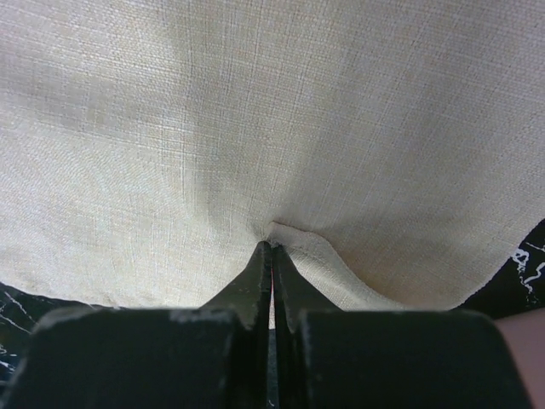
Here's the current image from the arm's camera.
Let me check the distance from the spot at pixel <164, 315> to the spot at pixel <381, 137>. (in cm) 9.7 cm
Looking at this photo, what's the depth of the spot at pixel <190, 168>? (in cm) 12.8 cm
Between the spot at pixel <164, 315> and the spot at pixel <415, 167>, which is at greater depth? The spot at pixel <415, 167>
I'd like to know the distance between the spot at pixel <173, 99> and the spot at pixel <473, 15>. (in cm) 9.0 cm
